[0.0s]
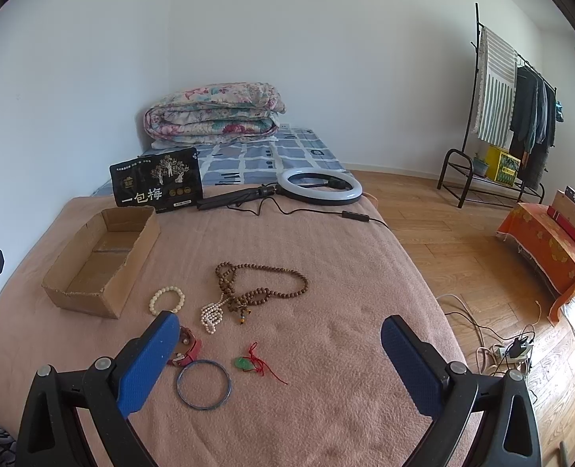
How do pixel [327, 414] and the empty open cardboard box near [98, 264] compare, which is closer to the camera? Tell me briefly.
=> Pixel [327, 414] is closer to the camera.
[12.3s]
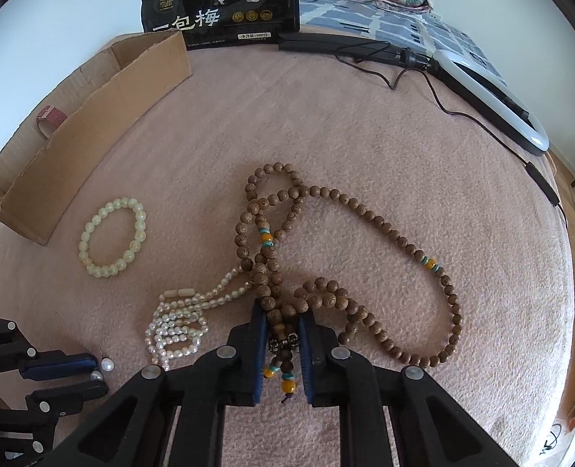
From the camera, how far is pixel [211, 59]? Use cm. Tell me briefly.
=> Looks like 24.9 centimeters.
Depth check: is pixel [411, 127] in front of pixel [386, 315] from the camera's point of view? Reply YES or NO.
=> NO.
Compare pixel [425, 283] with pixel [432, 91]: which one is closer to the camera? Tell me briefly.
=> Pixel [425, 283] is closest.
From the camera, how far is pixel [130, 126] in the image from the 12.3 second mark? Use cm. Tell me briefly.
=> Estimated at 18.5 centimeters.
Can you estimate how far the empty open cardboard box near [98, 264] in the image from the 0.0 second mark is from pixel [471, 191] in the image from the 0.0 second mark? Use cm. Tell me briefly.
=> About 253.6 centimeters, straight-line.
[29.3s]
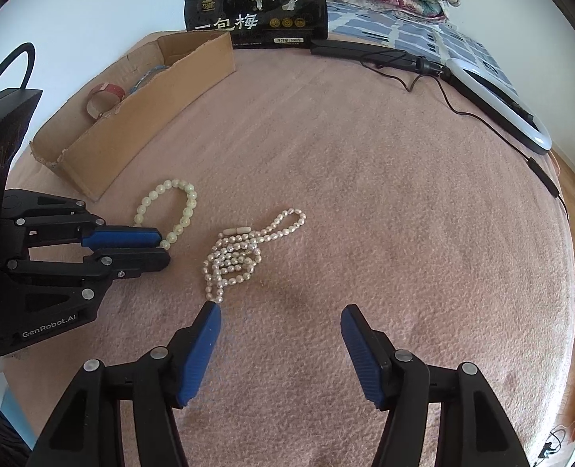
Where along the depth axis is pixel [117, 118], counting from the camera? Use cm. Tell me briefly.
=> About 15.4 centimeters from the camera.
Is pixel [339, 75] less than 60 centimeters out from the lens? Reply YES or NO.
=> YES.
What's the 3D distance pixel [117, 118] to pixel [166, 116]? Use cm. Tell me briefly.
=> roughly 6.7 centimeters
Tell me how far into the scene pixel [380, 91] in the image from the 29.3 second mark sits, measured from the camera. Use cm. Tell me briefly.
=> I'd say 24.3 centimeters.
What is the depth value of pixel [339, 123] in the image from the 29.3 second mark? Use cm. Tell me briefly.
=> About 20.9 centimeters from the camera.
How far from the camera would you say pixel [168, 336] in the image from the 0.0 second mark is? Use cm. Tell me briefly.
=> Looks like 9.1 centimeters.
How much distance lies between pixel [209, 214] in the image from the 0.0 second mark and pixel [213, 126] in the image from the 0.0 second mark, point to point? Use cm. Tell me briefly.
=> About 78.7 centimeters.
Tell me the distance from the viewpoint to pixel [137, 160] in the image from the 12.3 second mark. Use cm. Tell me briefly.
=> Looks like 16.8 centimeters.
